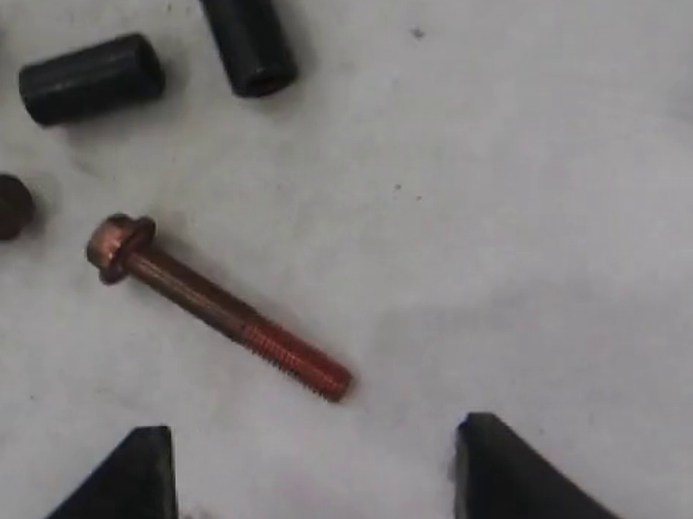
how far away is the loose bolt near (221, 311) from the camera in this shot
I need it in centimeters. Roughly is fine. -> 17 centimeters.
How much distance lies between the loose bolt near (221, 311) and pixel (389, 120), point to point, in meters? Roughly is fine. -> 0.06 meters.
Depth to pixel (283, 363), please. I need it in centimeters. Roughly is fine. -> 17 centimeters.
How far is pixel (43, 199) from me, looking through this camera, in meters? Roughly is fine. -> 0.19 meters.
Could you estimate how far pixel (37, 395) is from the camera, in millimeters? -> 186 millimeters.
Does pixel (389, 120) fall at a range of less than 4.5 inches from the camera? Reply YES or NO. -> NO.
